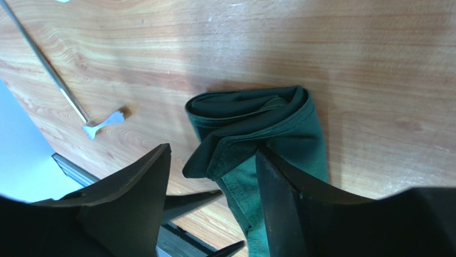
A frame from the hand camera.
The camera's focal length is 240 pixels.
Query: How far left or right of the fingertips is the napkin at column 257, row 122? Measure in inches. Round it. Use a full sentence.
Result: The lateral move that lines the hand up with the napkin at column 257, row 122 is 1 inch right.
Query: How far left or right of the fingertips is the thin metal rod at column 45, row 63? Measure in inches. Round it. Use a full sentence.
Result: The lateral move that lines the hand up with the thin metal rod at column 45, row 63 is 8 inches left.
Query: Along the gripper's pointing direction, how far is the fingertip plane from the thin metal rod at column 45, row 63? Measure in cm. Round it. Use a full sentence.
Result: Counting only the direction the gripper points, the thin metal rod at column 45, row 63 is ahead of the jaw tips by 17 centimetres.
